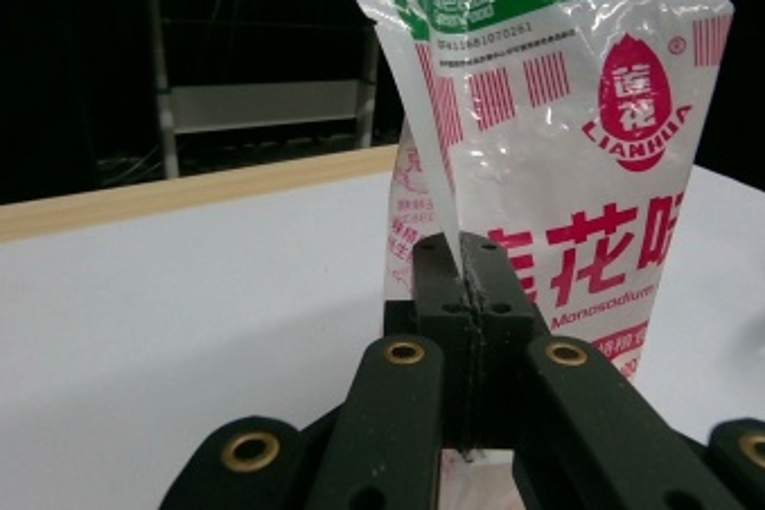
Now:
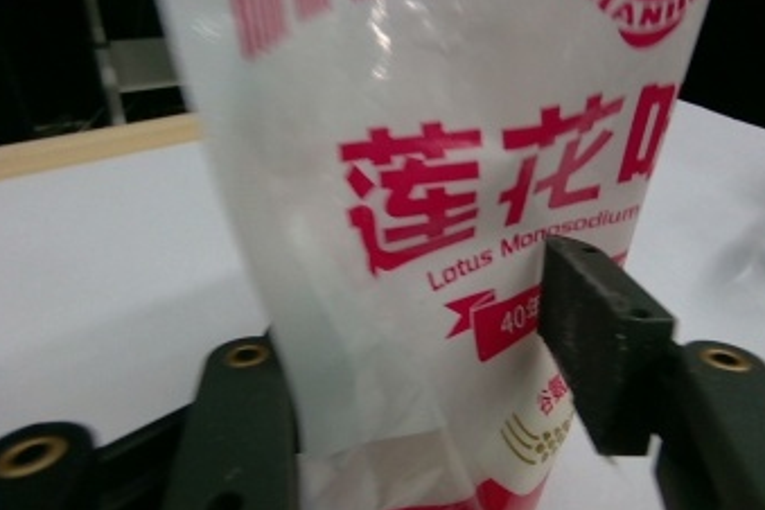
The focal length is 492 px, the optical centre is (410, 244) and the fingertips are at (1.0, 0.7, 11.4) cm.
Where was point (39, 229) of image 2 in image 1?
[132, 268]
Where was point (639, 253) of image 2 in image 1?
[665, 322]
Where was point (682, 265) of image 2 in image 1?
[707, 335]
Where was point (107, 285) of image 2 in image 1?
[193, 321]
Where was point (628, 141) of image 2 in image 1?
[644, 238]
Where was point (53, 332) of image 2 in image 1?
[151, 360]
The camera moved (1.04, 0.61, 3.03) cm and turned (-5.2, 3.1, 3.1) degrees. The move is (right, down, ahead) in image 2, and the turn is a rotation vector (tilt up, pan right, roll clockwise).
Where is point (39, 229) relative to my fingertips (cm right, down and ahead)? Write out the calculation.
In image 1: (132, 268)
Lens distortion: small
Corrected for the turn = (132, 268) rotated by (5.2, -3.1, -3.1) degrees = (97, 240)
Disparity in x = 97 - 39 = 58 px
Pixels from centre = 97 - 410 = -313 px
Depth = (focal length * move right - pixels from centre * move ahead) / disparity = (492 * 1.04 - (-313) * 3.03) / 58 = (511.68 - (-948.39)) / 58 = 1460.07 / 58 = 25.2 cm
Right of the camera: about -19.3 cm
Down from the camera: about -0.8 cm
Offset = (right, down, depth) - fingertips = (-19.3, -0.8, 25.2) - (1.0, 0.7, 11.4) = (-20.3, -1.5, 13.8) cm
Between the fingers? no
